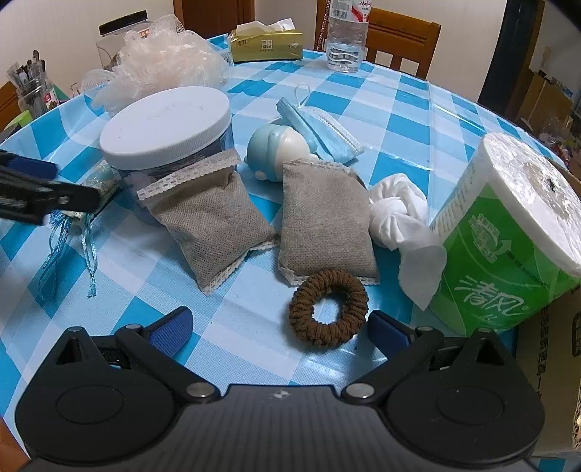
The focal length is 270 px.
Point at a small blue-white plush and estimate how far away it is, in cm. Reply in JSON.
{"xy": [278, 147], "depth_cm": 18.2}
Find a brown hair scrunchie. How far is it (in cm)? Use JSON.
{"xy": [329, 309], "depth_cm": 15.6}
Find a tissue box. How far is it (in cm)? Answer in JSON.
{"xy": [267, 45], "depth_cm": 38.3}
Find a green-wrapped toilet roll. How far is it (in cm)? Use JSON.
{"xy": [508, 247], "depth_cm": 8.8}
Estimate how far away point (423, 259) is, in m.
0.136
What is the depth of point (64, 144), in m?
0.261
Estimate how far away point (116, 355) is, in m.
0.082
